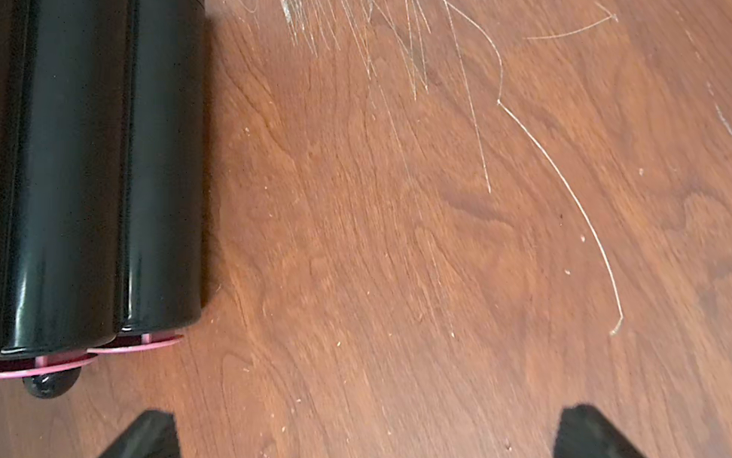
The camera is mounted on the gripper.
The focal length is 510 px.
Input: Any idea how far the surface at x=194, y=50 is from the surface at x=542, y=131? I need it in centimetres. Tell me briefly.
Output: Around 20.3 cm.
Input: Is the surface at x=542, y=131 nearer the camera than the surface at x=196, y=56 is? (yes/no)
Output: Yes.
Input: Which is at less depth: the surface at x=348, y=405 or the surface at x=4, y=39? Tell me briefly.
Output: That would be the surface at x=4, y=39.
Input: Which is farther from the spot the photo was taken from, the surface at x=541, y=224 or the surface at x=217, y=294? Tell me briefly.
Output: The surface at x=217, y=294, I'd say.
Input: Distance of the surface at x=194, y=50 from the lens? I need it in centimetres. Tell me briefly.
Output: About 29.4 cm from the camera.
